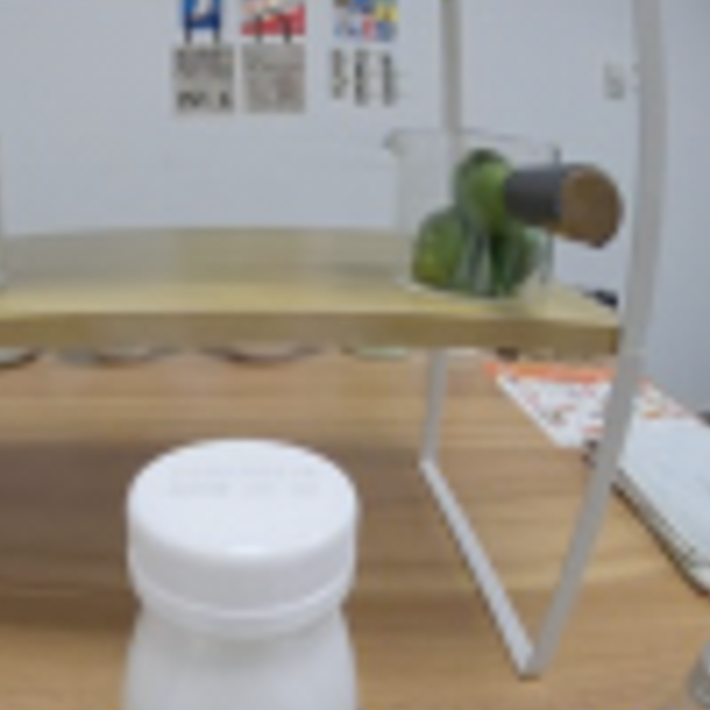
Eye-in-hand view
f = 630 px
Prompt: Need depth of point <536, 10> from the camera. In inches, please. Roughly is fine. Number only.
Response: 75

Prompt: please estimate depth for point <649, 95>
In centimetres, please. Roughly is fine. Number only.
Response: 17

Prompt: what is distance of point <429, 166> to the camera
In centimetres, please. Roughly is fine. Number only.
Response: 19

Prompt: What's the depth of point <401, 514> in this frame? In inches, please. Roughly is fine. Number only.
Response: 15

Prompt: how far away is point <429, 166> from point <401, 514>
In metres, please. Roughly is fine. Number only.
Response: 0.24

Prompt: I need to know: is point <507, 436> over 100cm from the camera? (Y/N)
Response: N

